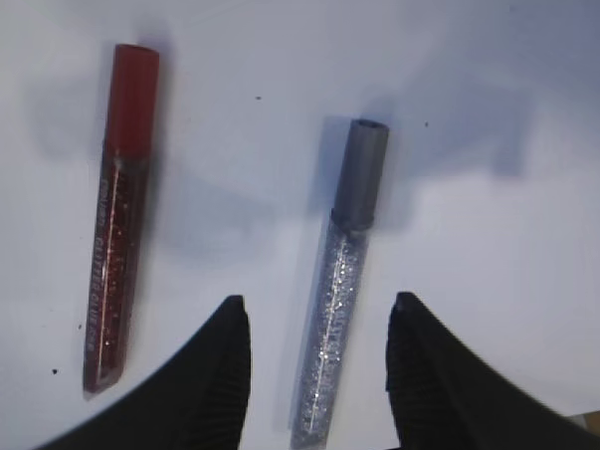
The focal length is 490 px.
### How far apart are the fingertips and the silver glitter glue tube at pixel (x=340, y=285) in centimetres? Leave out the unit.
4.0

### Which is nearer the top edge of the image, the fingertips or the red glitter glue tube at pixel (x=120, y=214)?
the red glitter glue tube at pixel (x=120, y=214)

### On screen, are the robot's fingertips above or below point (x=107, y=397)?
above

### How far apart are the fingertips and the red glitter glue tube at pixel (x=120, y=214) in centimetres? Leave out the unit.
7.7

